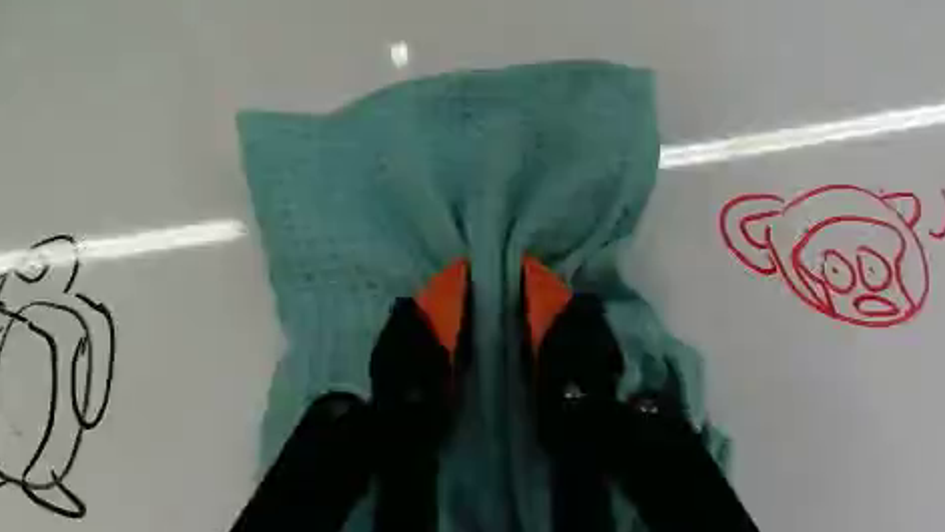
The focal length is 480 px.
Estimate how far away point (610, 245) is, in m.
0.194
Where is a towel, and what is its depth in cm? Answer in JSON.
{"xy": [434, 147], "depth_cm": 20.8}
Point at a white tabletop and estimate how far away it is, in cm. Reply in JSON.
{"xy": [933, 488], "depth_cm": 17.5}
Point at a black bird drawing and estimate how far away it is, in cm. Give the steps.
Pixel: (23, 396)
Edges: (35, 505), (42, 264)
Apparent size = √((42 − 35)² + (505 − 264)²) = 241 px
Physical size ≈ 10.2 cm
Distance = focal length × physical size / apparent size = 480 × 10.2 / 241 = 20.3 cm
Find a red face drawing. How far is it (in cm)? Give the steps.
Pixel: (857, 268)
Edges: (727, 247), (927, 261)
Apparent size = √((927 − 727)² + (261 − 247)²) = 200 px
Physical size ≈ 8.7 cm
Distance = focal length × physical size / apparent size = 480 × 8.7 / 200 = 20.9 cm
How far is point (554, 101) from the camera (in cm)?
21.9
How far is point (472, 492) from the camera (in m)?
0.158
